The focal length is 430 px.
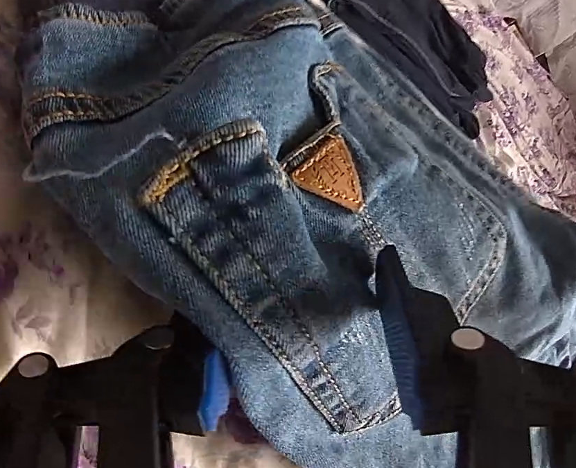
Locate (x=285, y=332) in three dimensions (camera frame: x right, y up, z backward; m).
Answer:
(-0.001, -0.023, -0.099)

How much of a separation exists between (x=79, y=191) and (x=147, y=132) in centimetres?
2.1

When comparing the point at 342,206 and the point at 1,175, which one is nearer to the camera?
the point at 1,175

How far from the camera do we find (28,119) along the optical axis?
87mm

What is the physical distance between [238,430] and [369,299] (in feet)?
0.18

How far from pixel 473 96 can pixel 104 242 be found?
18.53 inches

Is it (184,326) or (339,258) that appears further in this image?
(339,258)

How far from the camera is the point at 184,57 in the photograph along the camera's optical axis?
11.2 cm

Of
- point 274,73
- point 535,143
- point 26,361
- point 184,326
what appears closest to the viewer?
point 26,361

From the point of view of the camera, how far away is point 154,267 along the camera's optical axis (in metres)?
0.09

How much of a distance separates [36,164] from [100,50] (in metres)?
0.04

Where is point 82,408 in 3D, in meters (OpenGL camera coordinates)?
(-0.036, -0.032, -0.065)

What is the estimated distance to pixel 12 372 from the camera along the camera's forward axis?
0.07 meters

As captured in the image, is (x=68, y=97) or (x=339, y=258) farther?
(x=339, y=258)

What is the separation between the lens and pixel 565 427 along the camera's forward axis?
58 millimetres

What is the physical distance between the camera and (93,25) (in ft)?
0.33

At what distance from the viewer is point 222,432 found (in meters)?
0.12

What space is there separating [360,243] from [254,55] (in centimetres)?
6.2

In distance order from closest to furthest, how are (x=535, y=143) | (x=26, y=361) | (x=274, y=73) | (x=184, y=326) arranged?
(x=26, y=361) → (x=184, y=326) → (x=274, y=73) → (x=535, y=143)

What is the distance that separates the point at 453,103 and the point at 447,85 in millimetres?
21

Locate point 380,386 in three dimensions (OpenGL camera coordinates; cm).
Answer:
(2.6, -4.4, -11.5)

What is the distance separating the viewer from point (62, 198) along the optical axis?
0.296 feet

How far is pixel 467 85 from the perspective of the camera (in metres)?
0.45
